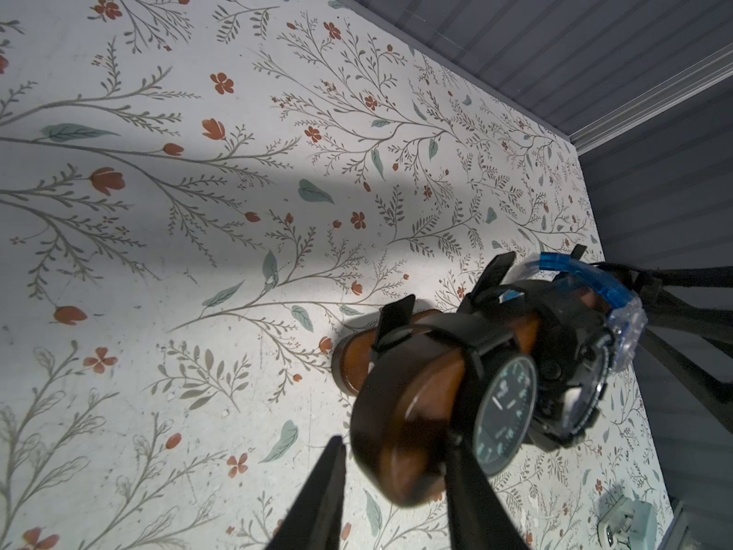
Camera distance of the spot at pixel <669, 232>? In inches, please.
~22.0 in
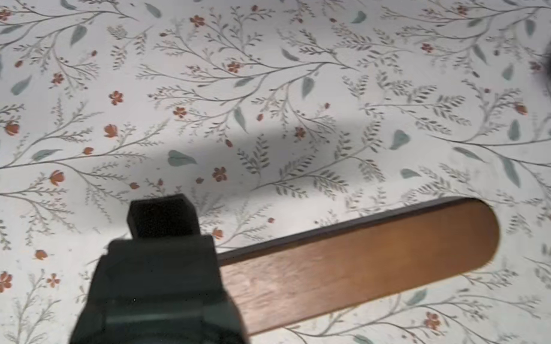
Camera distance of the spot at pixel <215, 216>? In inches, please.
~16.2 in
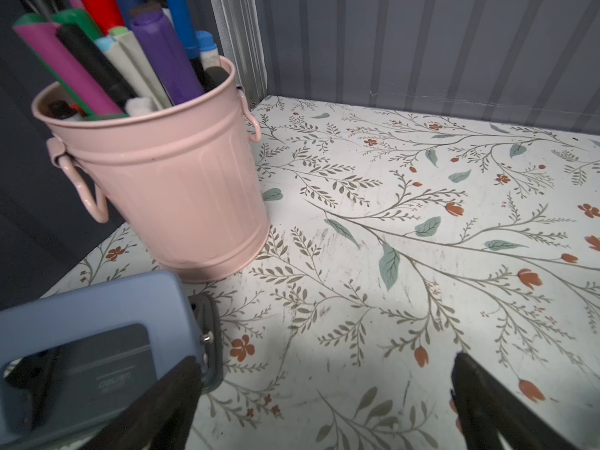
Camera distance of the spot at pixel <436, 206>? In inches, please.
~8.6 in
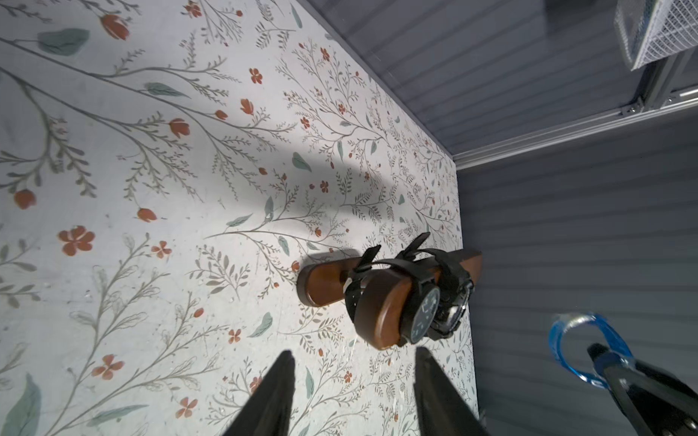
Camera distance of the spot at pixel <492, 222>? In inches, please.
~31.1 in
